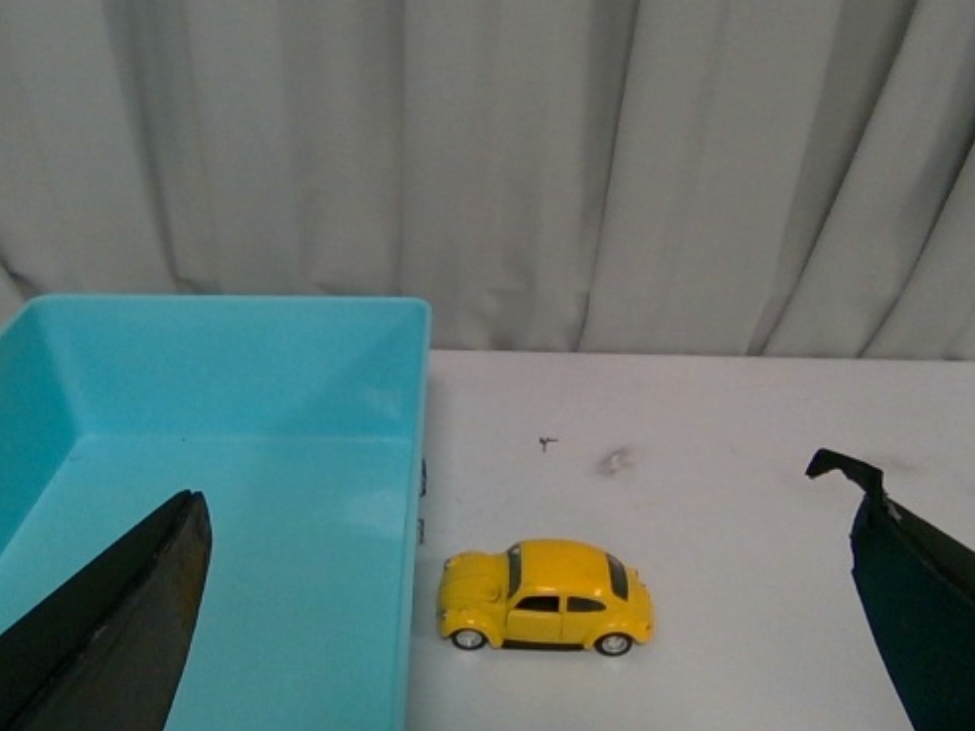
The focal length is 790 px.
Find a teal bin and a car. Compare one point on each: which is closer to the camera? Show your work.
Teal bin: pixel (108, 403), depth ~ 50.6 cm
Car: pixel (547, 595), depth ~ 36.3 cm
Compare the depths: 36.3 < 50.6
Closer to the camera: car
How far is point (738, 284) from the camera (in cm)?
56.4
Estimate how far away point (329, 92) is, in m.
0.49
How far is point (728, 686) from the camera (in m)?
0.37
